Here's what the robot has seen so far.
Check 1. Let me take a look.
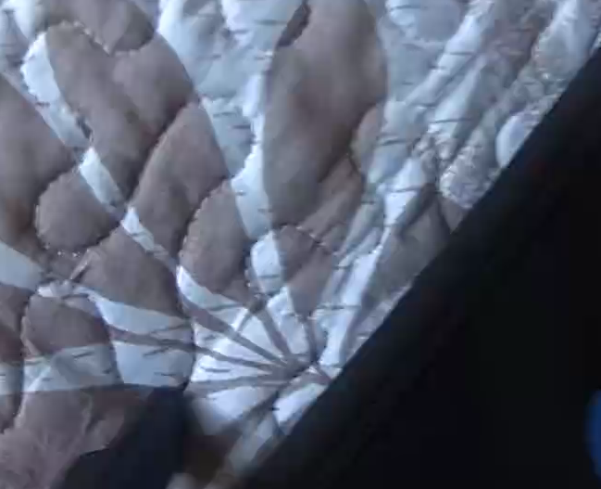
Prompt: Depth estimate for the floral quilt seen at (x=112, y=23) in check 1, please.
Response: Somewhere near 113 millimetres.

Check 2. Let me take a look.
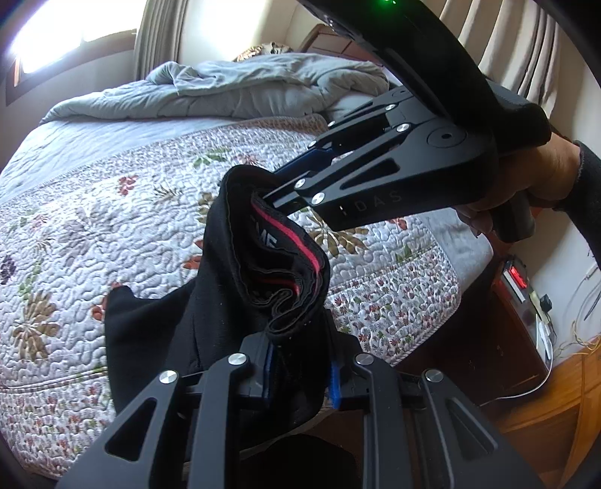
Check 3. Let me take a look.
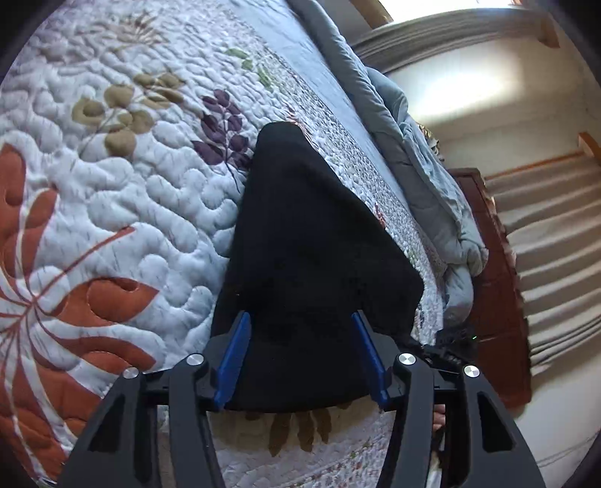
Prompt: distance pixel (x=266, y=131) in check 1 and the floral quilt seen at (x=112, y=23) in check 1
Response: Around 43 millimetres, point to point.

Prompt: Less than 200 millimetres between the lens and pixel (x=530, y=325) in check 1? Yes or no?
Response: Yes

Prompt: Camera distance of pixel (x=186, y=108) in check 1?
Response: Pixel (x=186, y=108) in check 1 sits about 117 millimetres away.

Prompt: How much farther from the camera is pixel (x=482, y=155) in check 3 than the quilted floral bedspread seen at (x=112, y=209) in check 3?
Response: 1387 millimetres more distance.

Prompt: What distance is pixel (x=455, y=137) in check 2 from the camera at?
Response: I'd say 62 millimetres.

